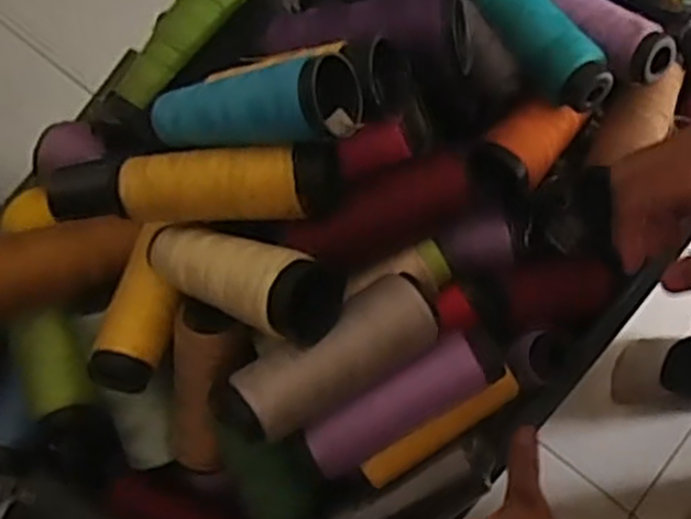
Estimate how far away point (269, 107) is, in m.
0.379
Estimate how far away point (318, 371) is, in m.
0.388
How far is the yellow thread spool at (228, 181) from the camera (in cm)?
40.4
